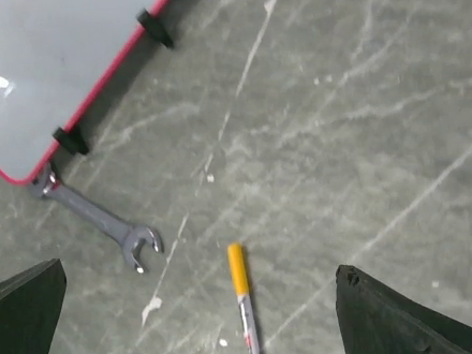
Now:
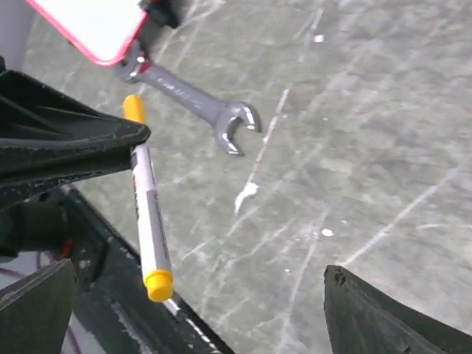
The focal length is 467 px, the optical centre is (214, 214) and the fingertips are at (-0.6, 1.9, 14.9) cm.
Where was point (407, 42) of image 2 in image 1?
[278, 188]
